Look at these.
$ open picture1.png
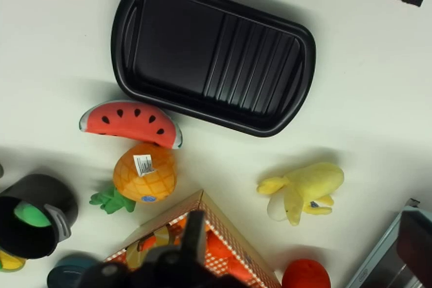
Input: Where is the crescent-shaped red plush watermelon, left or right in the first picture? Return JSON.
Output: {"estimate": "left"}
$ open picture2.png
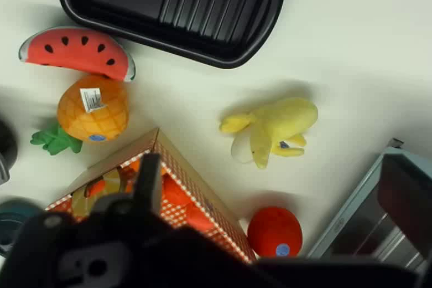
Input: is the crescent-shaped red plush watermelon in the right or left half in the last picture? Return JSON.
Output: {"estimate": "left"}
